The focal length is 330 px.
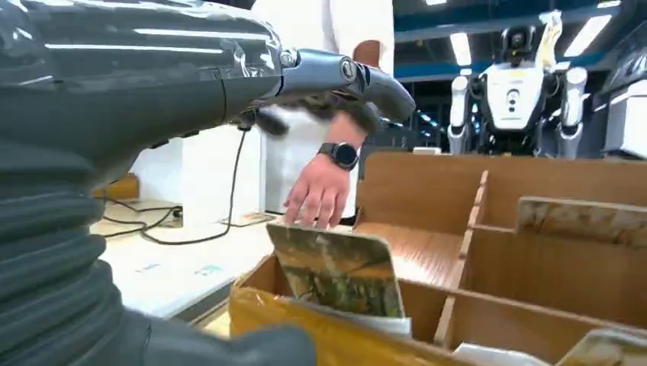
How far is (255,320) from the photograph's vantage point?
15.6cm

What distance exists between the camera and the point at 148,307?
219 millimetres

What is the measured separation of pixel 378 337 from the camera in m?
0.125

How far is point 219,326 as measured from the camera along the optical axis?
0.816ft

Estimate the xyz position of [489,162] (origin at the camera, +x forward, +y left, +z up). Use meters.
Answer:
(0.237, -0.120, 0.017)

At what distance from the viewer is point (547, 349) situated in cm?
12.6

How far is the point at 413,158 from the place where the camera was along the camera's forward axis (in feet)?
0.861

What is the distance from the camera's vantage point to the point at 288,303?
146mm

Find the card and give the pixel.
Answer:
(336, 270)

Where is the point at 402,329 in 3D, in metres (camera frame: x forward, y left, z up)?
(0.124, -0.030, -0.055)

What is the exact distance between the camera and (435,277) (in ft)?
0.678
